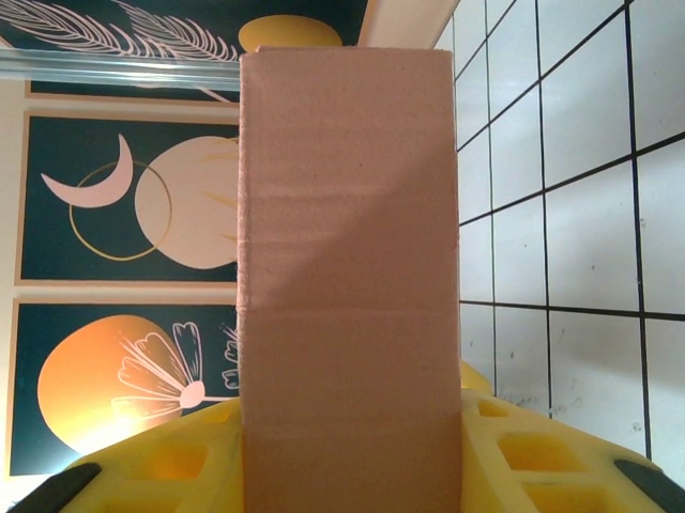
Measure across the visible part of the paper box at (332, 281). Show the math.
Actual span ≈ 4.1 cm
Edge pixels: (238, 283), (456, 279)
Span in pixels = √((456 - 238)² + (283 - 279)²) = 218 px
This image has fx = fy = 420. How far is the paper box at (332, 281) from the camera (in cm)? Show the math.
Depth = focal length · actual span / span in pixels = 420 · 4.1 / 218 = 7.9 cm
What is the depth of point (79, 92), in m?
0.793
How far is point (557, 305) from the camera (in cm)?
34.5
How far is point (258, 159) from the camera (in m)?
0.081
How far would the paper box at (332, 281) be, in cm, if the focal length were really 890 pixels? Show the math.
Depth = focal length · actual span / span in pixels = 890 · 4.1 / 218 = 16.7 cm
